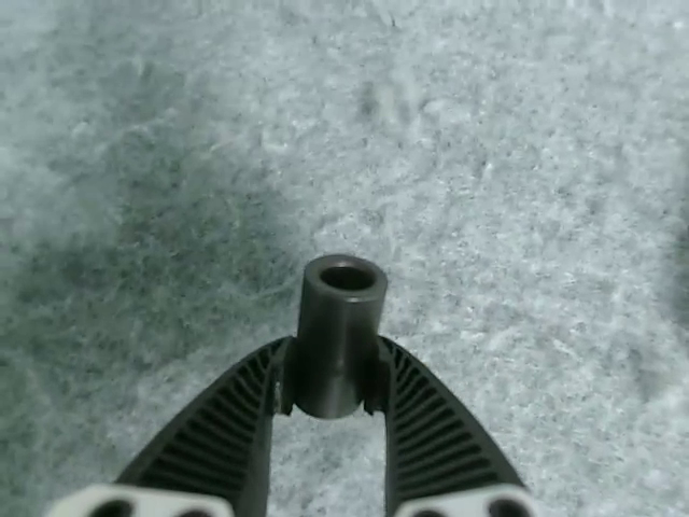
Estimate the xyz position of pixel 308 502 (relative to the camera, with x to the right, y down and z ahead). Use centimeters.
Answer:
(-1.5, 7.7, 15.5)

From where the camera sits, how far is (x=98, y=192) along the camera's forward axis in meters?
0.17

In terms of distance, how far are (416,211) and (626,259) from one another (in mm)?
82

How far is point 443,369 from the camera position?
0.17 metres

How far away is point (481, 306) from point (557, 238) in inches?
1.59

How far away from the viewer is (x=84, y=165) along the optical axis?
170 millimetres

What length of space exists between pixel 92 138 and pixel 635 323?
0.21m

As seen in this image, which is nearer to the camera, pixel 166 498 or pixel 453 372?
pixel 166 498

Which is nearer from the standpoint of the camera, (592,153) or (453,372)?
(453,372)

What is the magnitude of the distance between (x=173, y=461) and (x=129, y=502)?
1.1cm

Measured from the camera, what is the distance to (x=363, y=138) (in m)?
0.18

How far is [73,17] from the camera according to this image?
0.594 ft

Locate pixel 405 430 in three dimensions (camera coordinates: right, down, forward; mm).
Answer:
(9, 33, 93)

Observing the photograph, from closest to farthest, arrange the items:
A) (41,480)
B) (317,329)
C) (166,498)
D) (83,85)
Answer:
(166,498) < (317,329) < (41,480) < (83,85)

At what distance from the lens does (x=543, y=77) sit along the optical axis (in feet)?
0.65

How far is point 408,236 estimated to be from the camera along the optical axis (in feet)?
0.58

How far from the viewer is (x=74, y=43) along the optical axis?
179mm

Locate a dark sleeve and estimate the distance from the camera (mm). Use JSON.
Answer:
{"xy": [342, 317], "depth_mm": 108}
